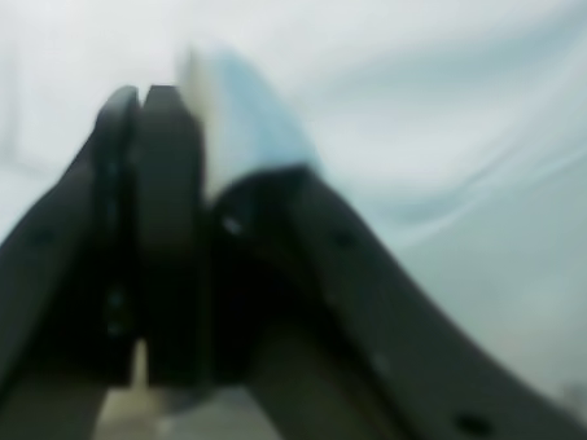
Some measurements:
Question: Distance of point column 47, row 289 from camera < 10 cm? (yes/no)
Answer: yes

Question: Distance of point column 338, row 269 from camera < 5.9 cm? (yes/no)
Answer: no

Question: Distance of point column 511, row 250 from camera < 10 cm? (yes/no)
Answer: no

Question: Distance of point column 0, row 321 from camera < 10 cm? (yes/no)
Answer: yes

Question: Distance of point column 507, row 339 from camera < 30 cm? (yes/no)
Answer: yes

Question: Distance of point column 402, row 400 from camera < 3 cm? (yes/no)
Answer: no

